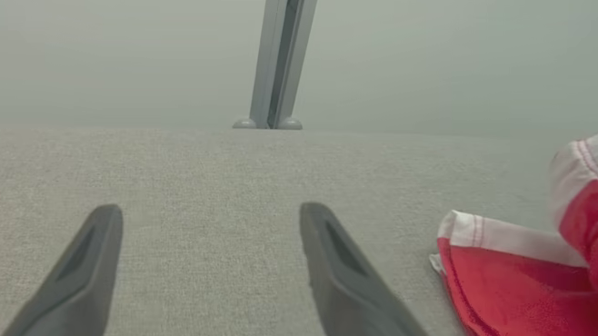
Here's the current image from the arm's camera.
### For this image, is the camera closer to point [534, 311] or not, when compared with point [198, 317]? (yes/no)
no

### Do you think point [480, 268] or point [493, 144] is closer to the camera?
point [480, 268]

### Find the depth of point [306, 328].
23.3cm

### nearer the camera? point [539, 169] or point [174, 299]
point [174, 299]

### Kindly provide the distance between point [174, 299] and point [539, 169].
35.8cm

### Give the 3D distance separating point [534, 311] and point [306, 328].
12.2cm

